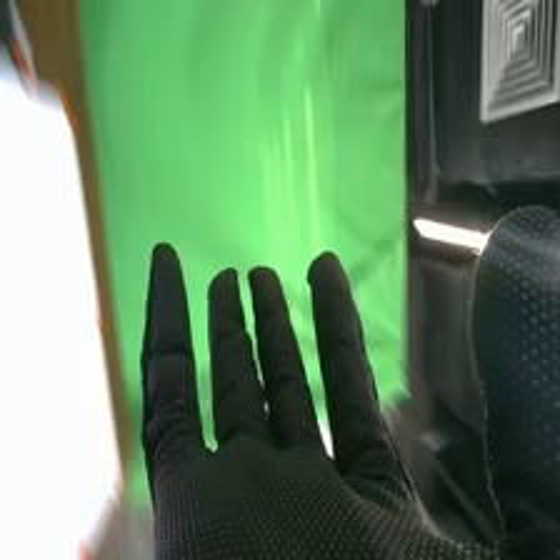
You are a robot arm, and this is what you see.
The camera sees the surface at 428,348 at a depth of 7.9 feet.
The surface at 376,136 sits 4.4 feet from the camera.
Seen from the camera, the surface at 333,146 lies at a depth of 4.3 feet.
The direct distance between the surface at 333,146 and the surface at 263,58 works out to 1.3 feet.
